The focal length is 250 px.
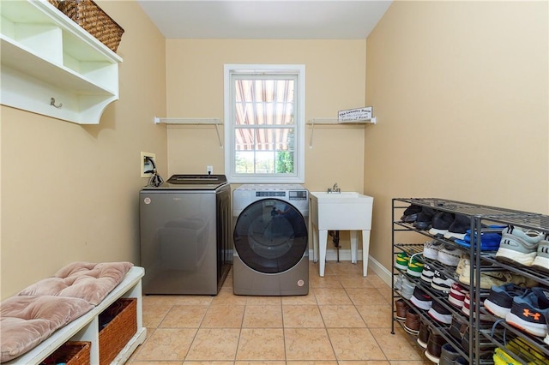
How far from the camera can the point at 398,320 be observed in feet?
5.05

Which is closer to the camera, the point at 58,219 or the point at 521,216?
the point at 521,216

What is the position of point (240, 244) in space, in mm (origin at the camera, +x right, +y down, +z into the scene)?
(-275, 505, 2062)

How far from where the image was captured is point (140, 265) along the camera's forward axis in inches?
84.1

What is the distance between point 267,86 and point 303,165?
1039 millimetres

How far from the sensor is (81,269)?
1372mm

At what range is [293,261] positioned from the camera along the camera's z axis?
2074 millimetres

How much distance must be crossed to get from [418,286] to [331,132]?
1974 mm

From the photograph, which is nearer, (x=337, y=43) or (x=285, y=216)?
(x=285, y=216)

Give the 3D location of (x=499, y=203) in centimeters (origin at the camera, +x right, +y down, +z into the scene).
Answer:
(107, 10, 120)

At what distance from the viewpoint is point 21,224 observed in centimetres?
116

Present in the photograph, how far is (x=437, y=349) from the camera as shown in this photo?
120cm

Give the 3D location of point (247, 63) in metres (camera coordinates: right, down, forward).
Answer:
(-0.31, -1.35, 2.89)

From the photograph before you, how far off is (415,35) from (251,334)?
2415 mm

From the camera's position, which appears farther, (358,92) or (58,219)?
(358,92)

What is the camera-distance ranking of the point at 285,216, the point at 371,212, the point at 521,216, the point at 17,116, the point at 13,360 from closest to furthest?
the point at 13,360
the point at 521,216
the point at 17,116
the point at 285,216
the point at 371,212

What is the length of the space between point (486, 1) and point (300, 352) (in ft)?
6.91

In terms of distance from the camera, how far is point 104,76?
152 centimetres

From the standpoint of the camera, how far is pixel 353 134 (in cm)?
296

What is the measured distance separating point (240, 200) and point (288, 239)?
0.50 meters

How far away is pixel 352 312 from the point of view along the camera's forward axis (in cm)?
187

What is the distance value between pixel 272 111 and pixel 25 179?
92.4 inches

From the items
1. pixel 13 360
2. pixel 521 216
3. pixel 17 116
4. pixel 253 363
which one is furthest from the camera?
pixel 253 363
